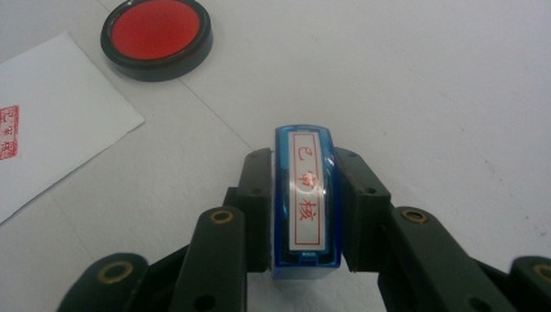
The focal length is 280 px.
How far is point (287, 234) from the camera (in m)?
0.083
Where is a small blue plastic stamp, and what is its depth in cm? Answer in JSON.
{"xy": [307, 193], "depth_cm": 8.6}
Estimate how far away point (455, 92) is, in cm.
17.3
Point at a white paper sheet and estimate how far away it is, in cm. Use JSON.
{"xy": [77, 116], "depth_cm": 16.5}
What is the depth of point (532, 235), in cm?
13.5
